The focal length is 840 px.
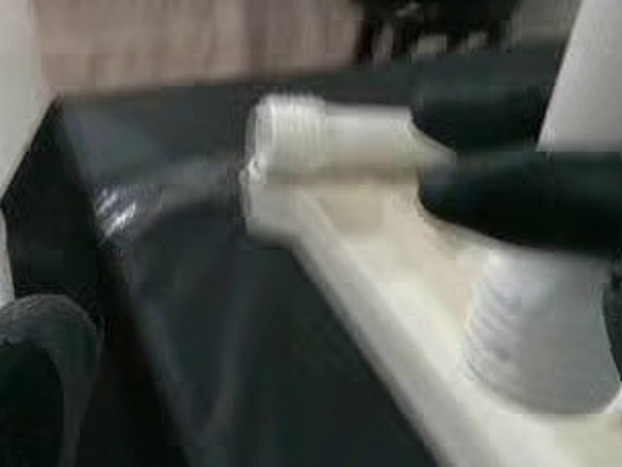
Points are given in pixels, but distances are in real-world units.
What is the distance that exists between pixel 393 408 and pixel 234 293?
0.128 metres

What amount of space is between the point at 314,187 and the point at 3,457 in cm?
44.5

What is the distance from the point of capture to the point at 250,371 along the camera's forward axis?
41.4 cm

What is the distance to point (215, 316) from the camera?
45.6cm

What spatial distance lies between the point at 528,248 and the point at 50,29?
1175 millimetres

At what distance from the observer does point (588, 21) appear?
0.722 feet

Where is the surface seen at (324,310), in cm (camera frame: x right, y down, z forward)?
(0.7, 4.2, 46.0)

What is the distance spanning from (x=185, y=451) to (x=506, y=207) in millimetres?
217

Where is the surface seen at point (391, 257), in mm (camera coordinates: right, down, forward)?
(46, 14, 483)

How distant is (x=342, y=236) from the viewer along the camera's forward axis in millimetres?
503

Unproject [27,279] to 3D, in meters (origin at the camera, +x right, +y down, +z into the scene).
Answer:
(-0.274, 0.045, 0.810)

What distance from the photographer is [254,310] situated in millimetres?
461

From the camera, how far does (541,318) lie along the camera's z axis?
24.4cm

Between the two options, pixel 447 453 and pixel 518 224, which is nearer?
pixel 518 224

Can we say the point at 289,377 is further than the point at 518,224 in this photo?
Yes

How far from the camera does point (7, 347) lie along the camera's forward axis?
8.2 centimetres

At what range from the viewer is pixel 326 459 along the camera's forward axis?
36.4 centimetres

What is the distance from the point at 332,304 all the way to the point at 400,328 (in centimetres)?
5.1

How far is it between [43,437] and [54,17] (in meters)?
1.276

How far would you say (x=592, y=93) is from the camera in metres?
0.221
